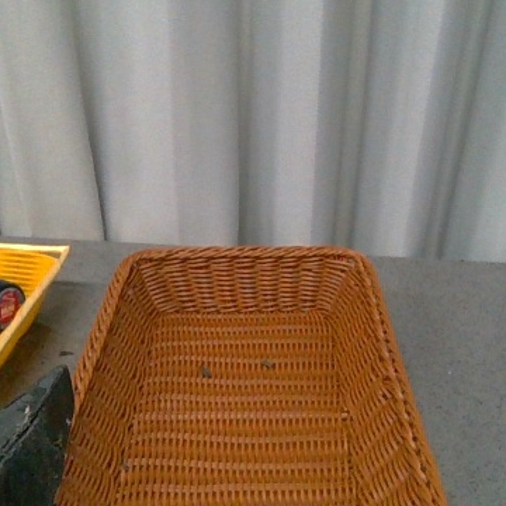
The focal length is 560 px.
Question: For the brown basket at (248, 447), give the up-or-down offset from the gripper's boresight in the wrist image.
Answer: Down 262 millimeters.

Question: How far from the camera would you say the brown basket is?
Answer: 414 millimeters.

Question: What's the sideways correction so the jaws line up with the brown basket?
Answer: Left 8 millimeters.

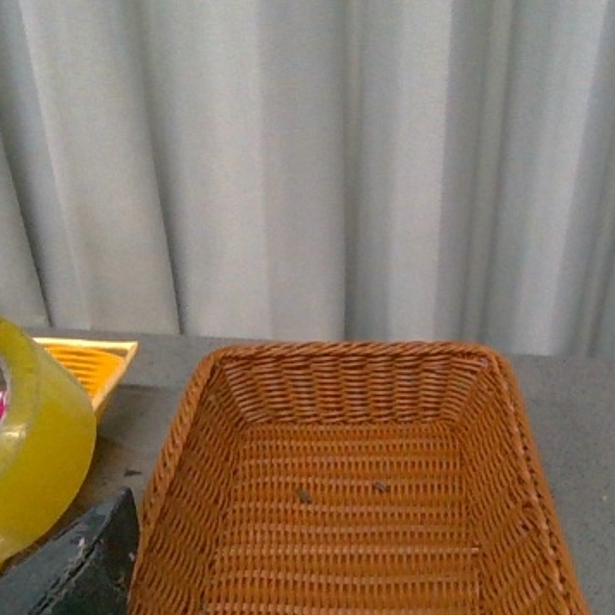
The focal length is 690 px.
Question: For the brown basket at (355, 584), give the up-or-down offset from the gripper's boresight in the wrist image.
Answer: Down 262 millimeters.

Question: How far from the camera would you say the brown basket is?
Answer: 416 millimeters.

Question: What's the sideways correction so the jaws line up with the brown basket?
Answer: Left 5 millimeters.

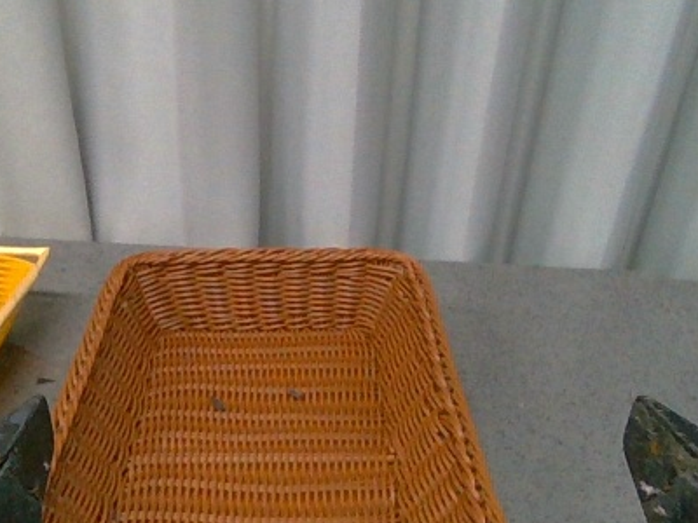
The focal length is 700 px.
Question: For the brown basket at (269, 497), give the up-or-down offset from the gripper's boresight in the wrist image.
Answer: Down 262 millimeters.

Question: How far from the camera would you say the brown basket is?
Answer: 414 millimeters.

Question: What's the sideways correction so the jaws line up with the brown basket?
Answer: Left 8 millimeters.

